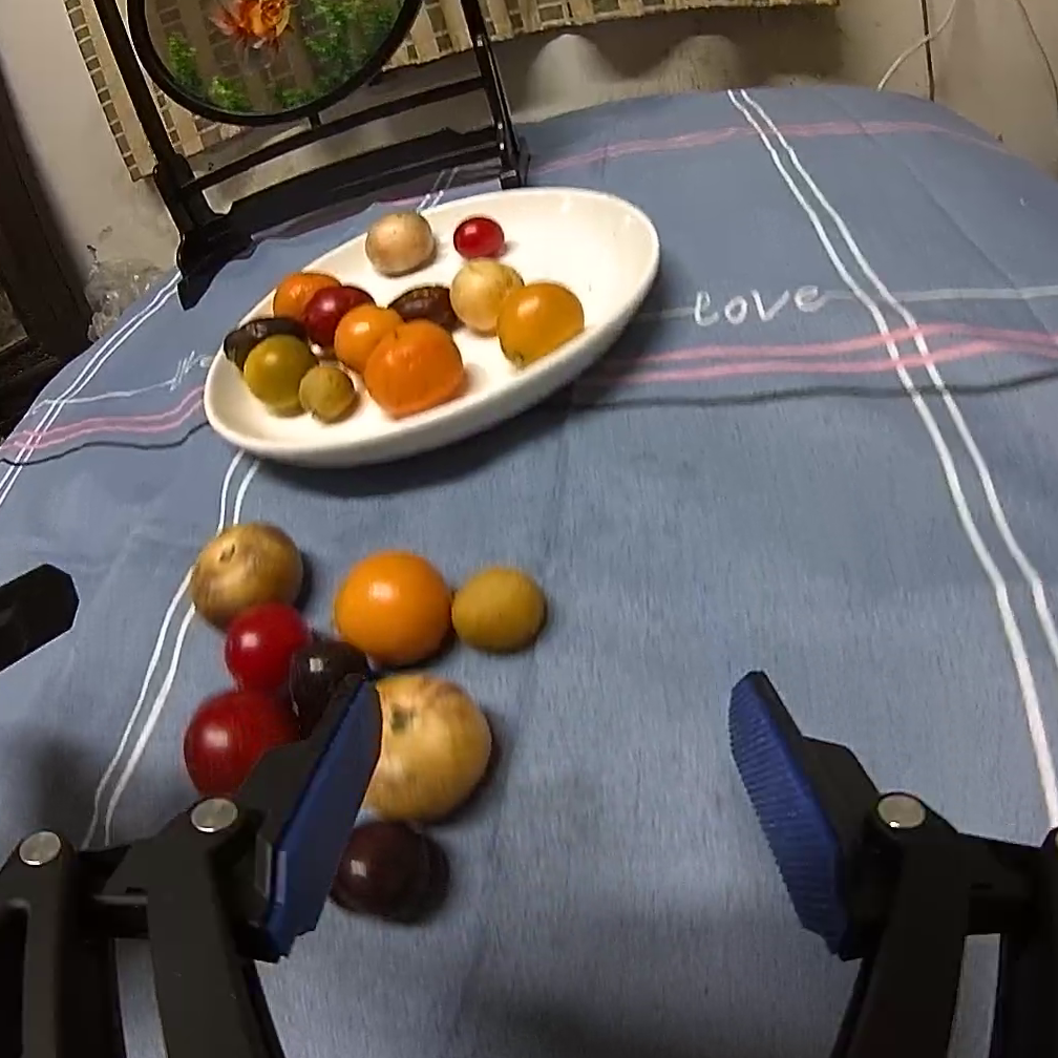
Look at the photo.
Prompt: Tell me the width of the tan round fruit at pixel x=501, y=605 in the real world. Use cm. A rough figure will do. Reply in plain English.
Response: Just about 3 centimetres.

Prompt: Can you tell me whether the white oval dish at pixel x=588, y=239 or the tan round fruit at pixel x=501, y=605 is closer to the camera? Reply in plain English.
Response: That's the tan round fruit.

